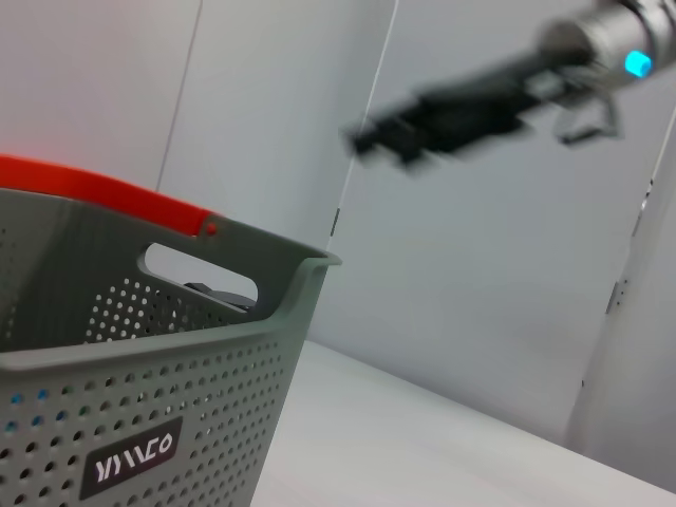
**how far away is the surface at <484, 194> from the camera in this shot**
about 0.888 m

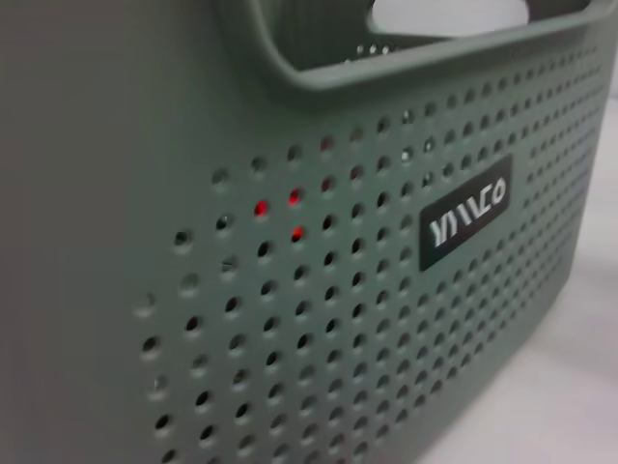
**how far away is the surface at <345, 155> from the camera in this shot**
about 0.142 m

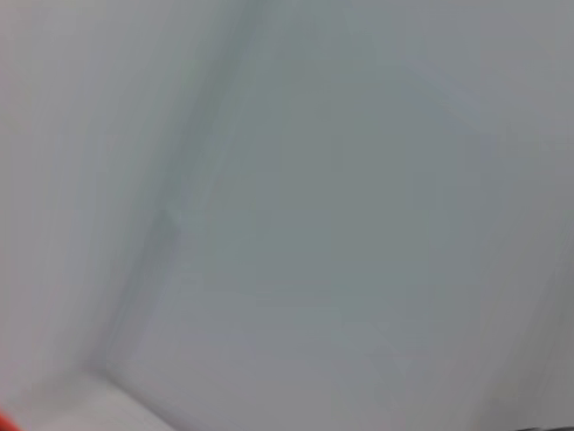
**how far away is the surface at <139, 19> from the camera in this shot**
about 0.462 m

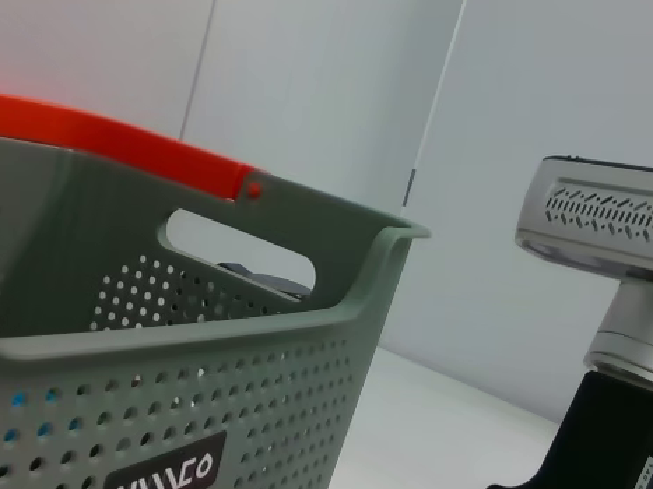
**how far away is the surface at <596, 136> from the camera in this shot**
about 0.869 m

